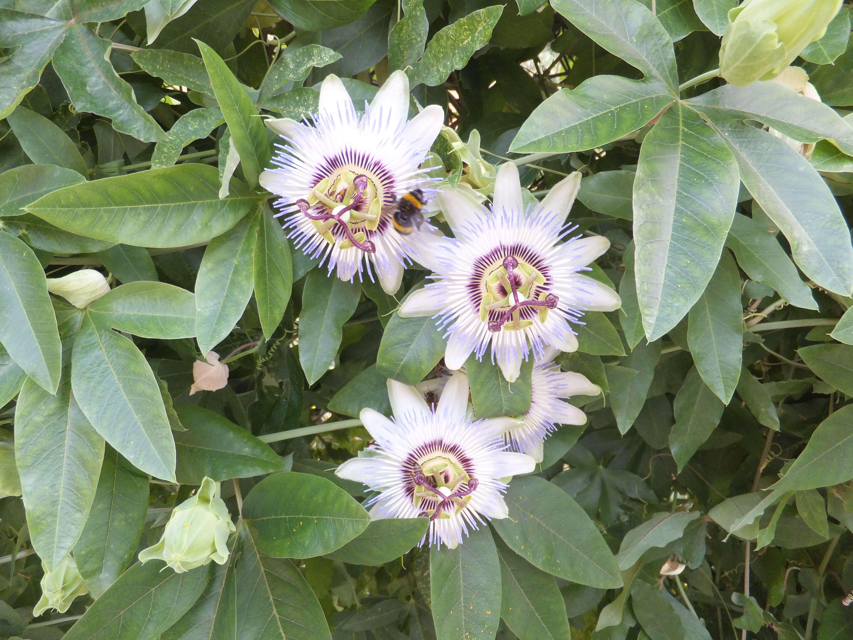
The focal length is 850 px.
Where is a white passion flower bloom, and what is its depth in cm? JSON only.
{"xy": [352, 177], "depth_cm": 32.2}
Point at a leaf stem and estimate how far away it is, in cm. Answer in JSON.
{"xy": [310, 430], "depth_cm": 37.1}
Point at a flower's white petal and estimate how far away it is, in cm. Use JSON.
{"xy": [388, 106], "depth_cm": 31.5}
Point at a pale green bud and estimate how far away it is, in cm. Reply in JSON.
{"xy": [194, 532], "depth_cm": 32.2}
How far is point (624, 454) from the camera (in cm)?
50.0
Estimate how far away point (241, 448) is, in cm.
35.3
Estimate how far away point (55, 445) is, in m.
0.33
